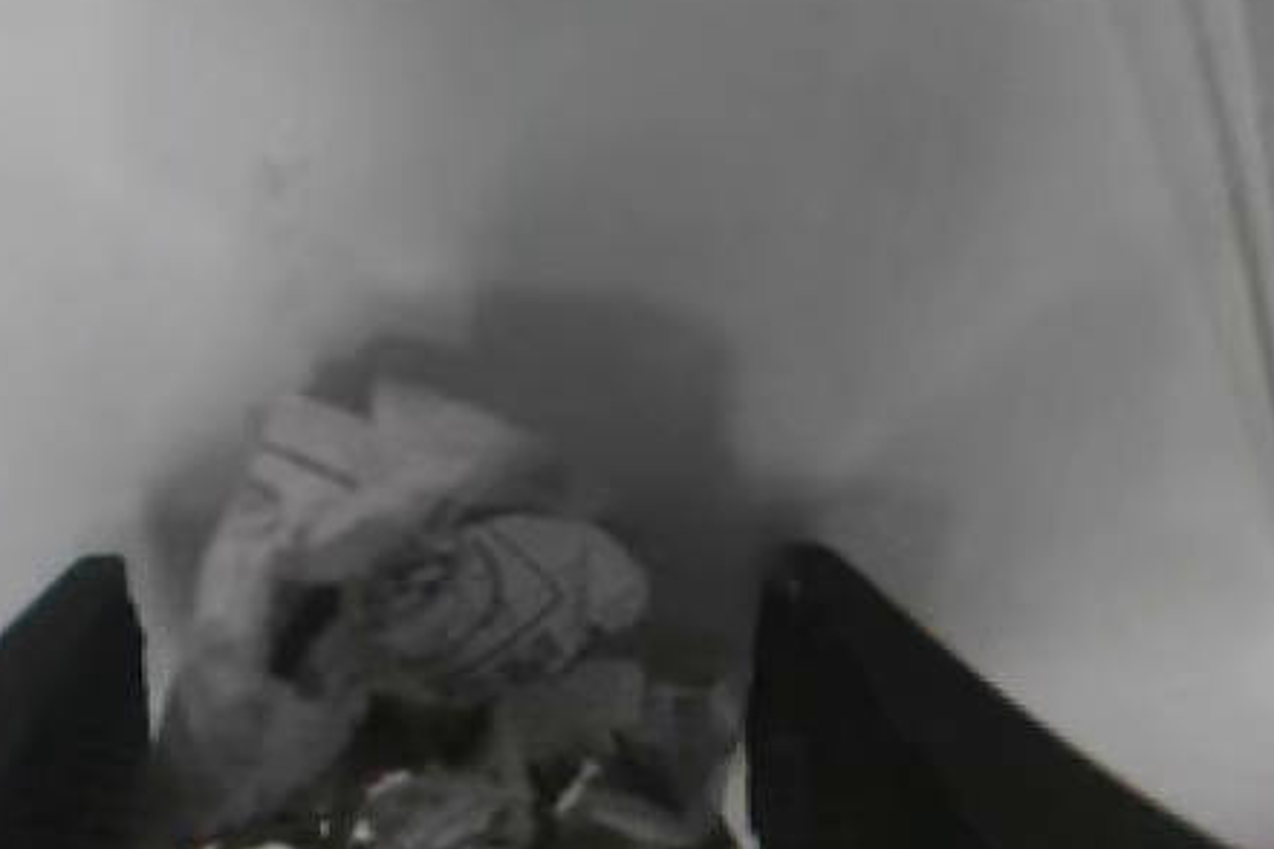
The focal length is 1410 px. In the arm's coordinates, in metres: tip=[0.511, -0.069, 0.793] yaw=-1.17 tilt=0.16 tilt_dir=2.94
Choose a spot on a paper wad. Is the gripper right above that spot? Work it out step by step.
Paper wad: at (443, 700)
Spot straight below the gripper: (439, 592)
Error right in the image: about 0.001 m
Error up in the image: about 0.006 m (as if seen from straight overhead; perspective puts the point's pixel below the landing spot)
Image right, in the arm's axes = (cos(yaw), sin(yaw)) = (cos(-1.17), sin(-1.17)) = (0.390, -0.921)
Image up, in the arm's axes = (-sin(yaw), cos(yaw)) = (0.921, 0.390)
Move = error right * image right + error up * image up = 0.001 * (0.390, -0.921) + 0.006 * (0.921, 0.390) = (0.006, 0.001) m
New position = tip + move = (0.511, -0.069) + (0.006, 0.001) = (0.517, -0.068) m
Length of the move = sqrt(0.006^2 + 0.001^2) = 0.006 m
Lined up (within 0.02 m)? 0.006 < 0.02, so yes
